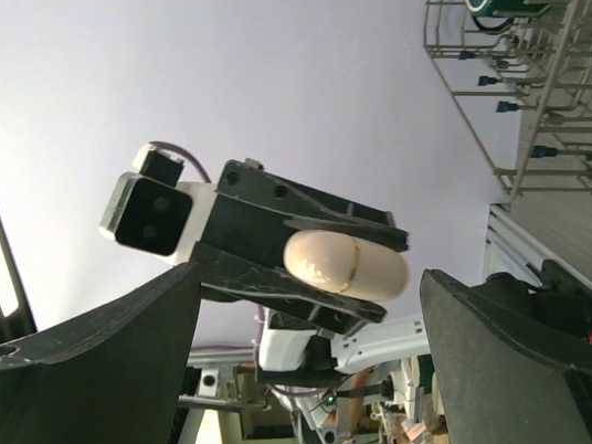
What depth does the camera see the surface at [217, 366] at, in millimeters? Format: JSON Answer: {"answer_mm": 901}
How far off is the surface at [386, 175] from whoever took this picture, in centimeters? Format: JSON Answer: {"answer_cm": 78.2}
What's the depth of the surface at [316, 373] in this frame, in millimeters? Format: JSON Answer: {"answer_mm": 579}
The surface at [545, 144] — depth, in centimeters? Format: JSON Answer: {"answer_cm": 59.0}
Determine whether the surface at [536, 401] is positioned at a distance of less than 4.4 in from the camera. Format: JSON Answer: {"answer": true}
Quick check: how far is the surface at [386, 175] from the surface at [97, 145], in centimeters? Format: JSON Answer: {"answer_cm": 51.7}
